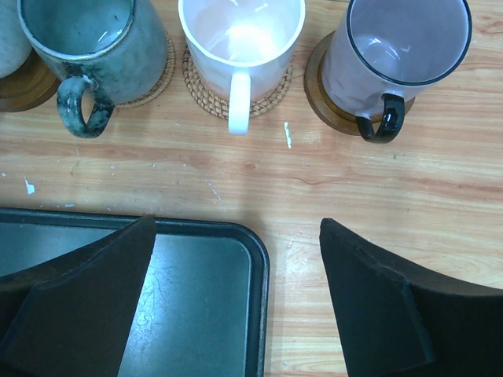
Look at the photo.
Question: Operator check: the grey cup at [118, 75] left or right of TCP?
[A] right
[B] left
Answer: [B] left

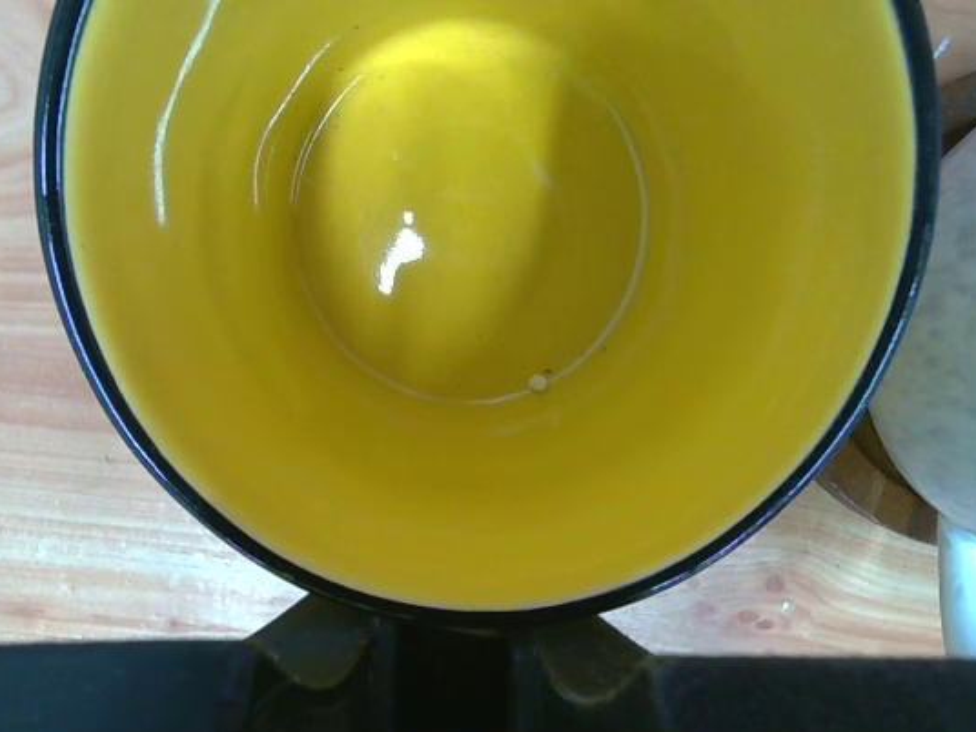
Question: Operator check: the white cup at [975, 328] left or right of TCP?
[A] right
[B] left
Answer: [A] right

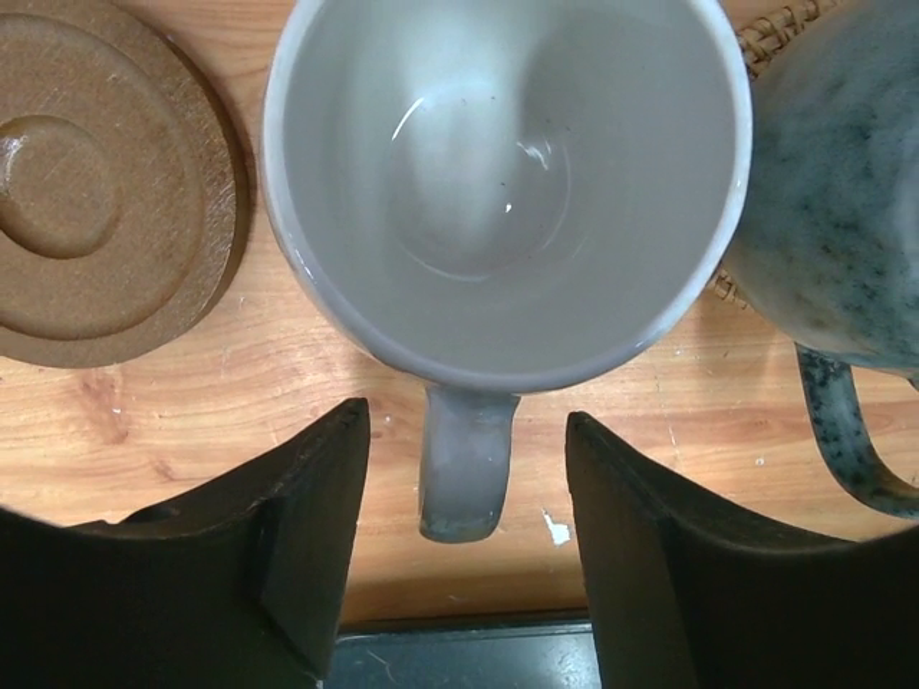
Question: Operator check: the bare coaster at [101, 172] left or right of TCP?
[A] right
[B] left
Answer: [B] left

